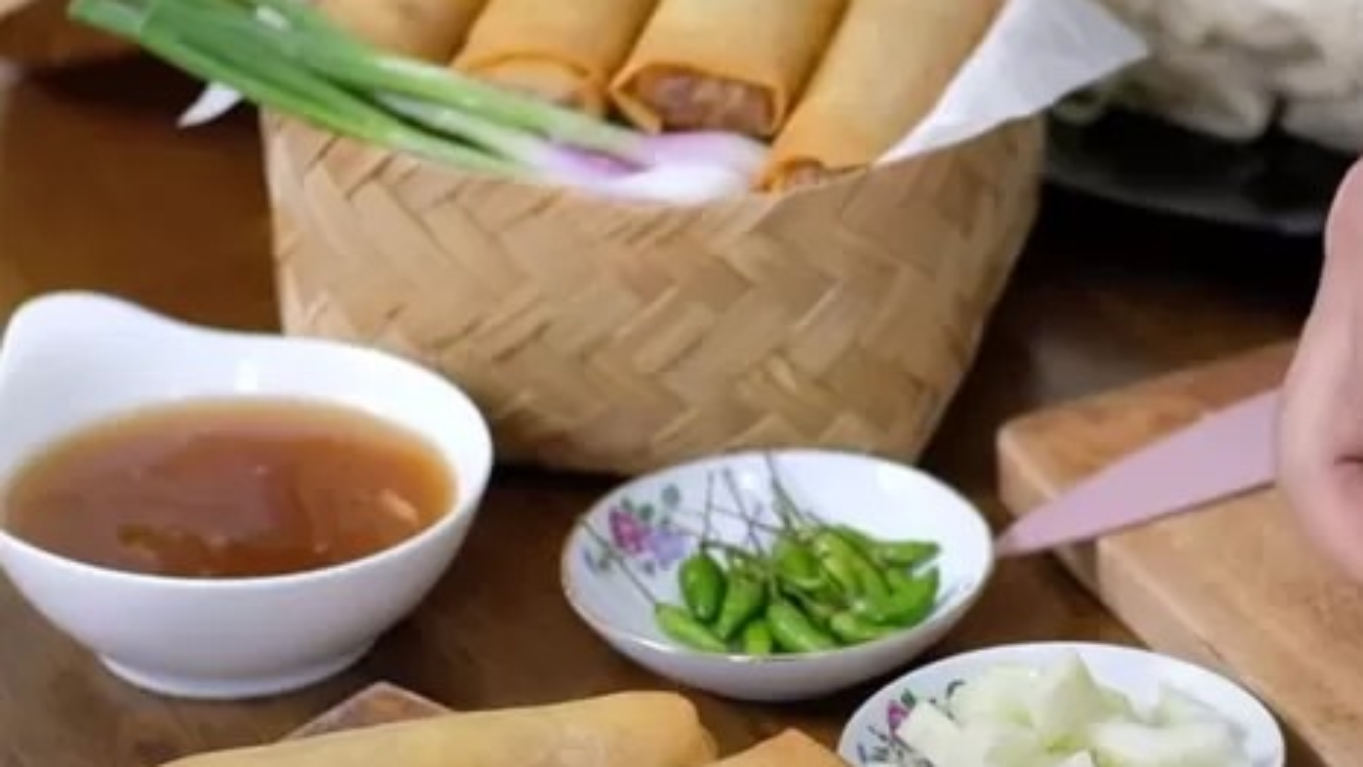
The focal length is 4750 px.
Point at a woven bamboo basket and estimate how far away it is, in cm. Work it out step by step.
Position in the image: (659, 291)
Edges: (279, 273), (993, 302)
Apparent size = √((993 − 279)² + (302 − 273)²) = 715 px
True size ≈ 15.9 cm
Distance = focal length × true size / apparent size = 4750 × 15.9 / 715 = 105.6 cm
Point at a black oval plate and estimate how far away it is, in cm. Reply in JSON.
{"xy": [1191, 159], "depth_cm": 119.1}
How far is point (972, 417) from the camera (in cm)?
111.9
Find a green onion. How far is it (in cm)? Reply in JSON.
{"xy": [317, 57], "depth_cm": 108.1}
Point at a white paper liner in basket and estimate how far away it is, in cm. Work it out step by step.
Position in the image: (978, 100)
Edges: (179, 118), (1145, 48)
Apparent size = √((1145 − 179)² + (118 − 48)²) = 969 px
True size ≈ 22.6 cm
Distance = focal length × true size / apparent size = 4750 × 22.6 / 969 = 110.8 cm
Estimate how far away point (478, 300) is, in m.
1.05
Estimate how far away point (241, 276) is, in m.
1.16
